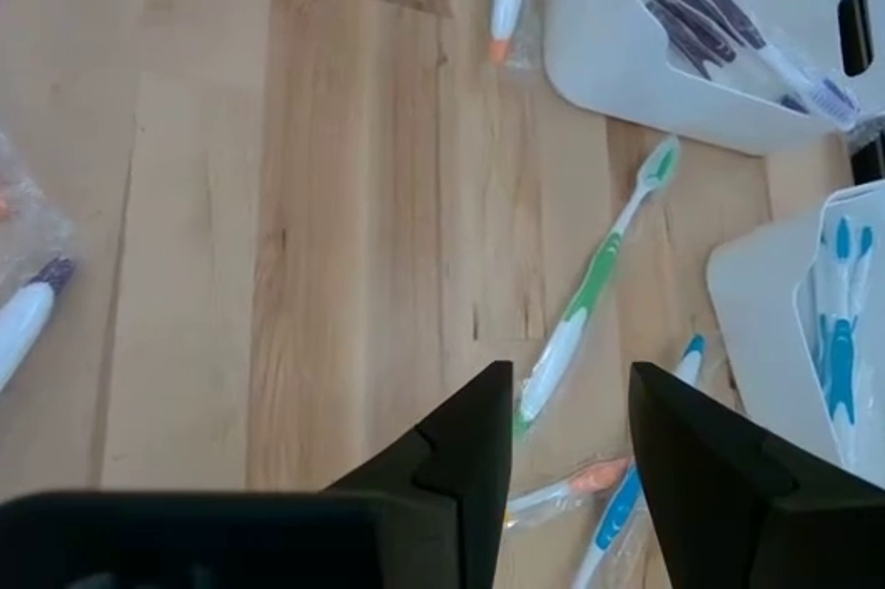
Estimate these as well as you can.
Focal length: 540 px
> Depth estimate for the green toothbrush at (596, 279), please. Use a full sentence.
In this image, the depth of the green toothbrush at (596, 279) is roughly 283 mm.
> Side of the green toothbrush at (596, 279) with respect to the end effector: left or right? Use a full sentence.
In the photo, the green toothbrush at (596, 279) is found to the right of the gripper.
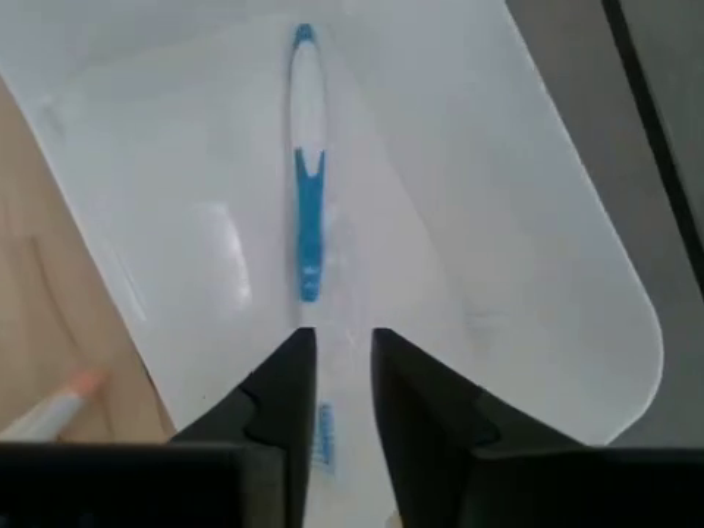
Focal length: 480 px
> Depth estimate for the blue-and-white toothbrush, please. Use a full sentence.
In this image, the depth of the blue-and-white toothbrush is roughly 195 mm.
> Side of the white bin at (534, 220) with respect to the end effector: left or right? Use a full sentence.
In the photo, the white bin is found to the right of the gripper.
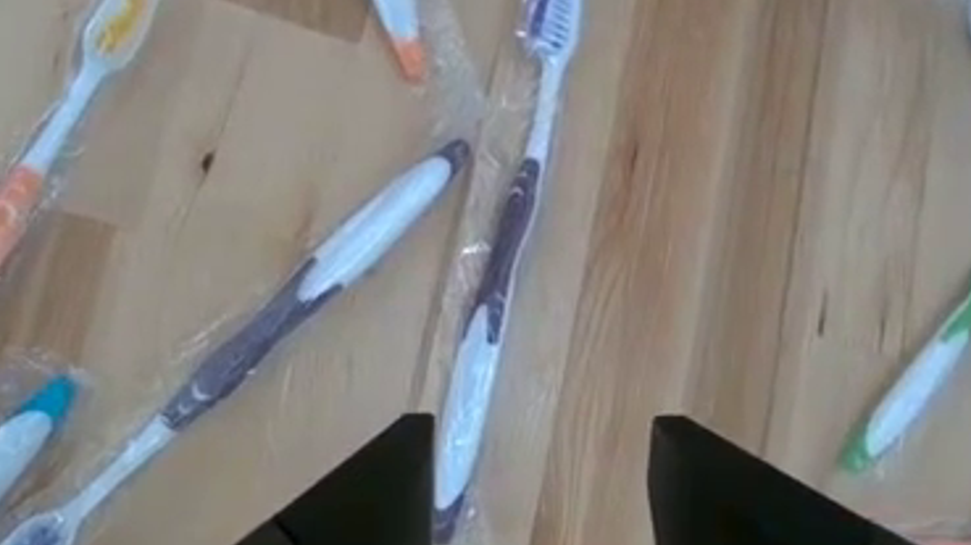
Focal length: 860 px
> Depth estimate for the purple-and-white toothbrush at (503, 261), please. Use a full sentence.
In this image, the depth of the purple-and-white toothbrush at (503, 261) is roughly 266 mm.
